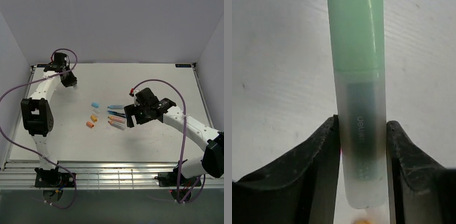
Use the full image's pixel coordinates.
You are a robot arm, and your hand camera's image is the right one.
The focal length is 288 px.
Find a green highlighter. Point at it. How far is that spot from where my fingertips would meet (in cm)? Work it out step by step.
Where the fingertips would meet: pixel (364, 126), depth ≈ 14.9 cm
Green highlighter: pixel (359, 135), depth ≈ 13.3 cm
Ahead = object depth − fingertip depth = 13.3 − 14.9 = -1.6 cm
Right of the fingertips ≈ -0.2 cm
Down from the fingertips ≈ 0.2 cm
Straight-line distance = √(ahead² + right² + down²) = √((-1.6)² + (-0.2)² + 0.2²) = 1.6 cm
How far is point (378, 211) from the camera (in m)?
0.312
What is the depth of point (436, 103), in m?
0.289
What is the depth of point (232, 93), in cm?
22.7
